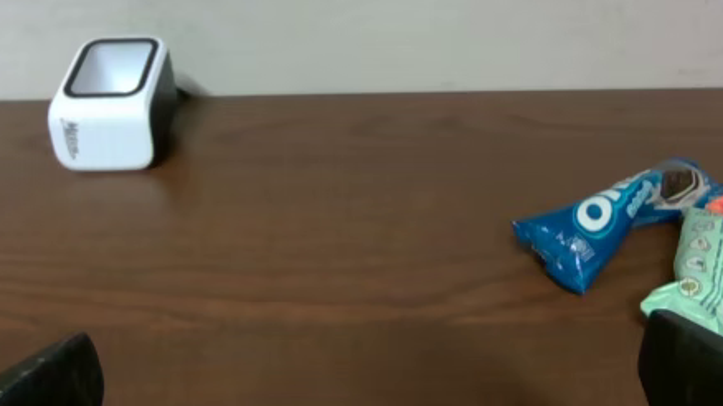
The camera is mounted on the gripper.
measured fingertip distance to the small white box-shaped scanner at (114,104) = 42.3 centimetres.
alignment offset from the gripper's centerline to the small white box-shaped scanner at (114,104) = Left by 20.8 centimetres and down by 6.3 centimetres.
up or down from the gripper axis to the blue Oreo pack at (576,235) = Down.
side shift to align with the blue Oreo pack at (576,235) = Right by 13.9 centimetres.
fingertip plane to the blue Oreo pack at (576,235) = 22.4 centimetres.
